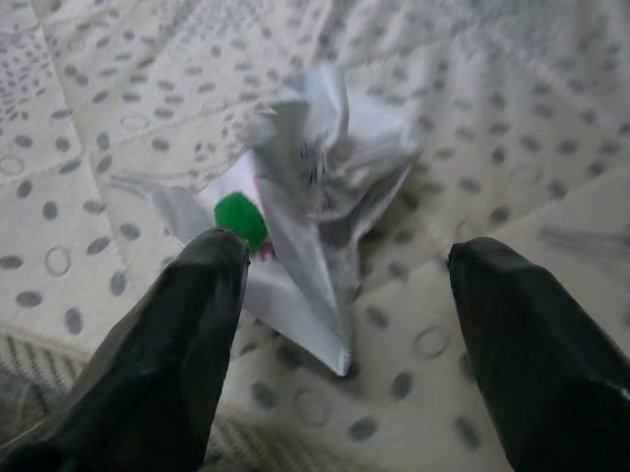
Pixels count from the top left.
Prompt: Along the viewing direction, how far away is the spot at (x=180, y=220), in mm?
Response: The camera is 141 mm from the spot at (x=180, y=220).

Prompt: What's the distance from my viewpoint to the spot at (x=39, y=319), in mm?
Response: The camera is 124 mm from the spot at (x=39, y=319).

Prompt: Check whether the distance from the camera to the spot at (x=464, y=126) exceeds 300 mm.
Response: no

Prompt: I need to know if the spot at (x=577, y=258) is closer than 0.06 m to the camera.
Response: no

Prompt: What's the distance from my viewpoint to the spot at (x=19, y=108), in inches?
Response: The camera is 6.9 in from the spot at (x=19, y=108).

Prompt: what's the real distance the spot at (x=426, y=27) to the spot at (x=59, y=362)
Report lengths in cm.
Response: Close to 21.2 cm.

